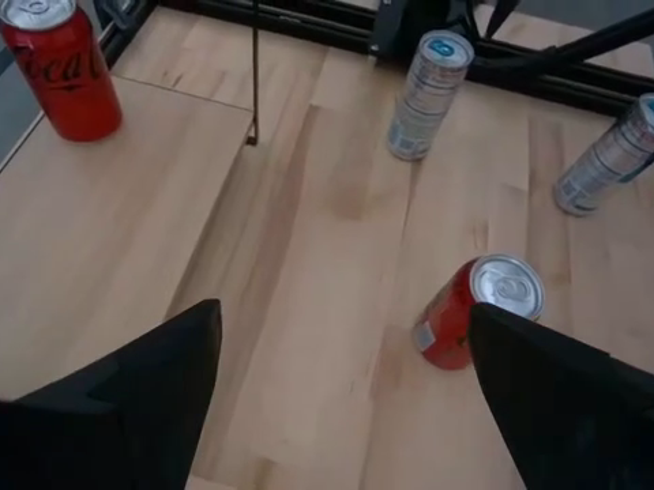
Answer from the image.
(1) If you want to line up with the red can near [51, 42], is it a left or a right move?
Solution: left
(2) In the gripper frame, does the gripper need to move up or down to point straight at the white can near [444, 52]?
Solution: up
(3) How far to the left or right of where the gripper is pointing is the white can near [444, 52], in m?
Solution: right by 0.110 metres
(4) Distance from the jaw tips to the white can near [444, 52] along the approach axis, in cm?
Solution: 35.7 centimetres
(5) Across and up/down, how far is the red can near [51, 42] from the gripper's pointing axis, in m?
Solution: left by 0.214 metres / up by 0.090 metres
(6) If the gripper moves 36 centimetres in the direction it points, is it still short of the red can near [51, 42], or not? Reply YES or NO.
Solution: NO
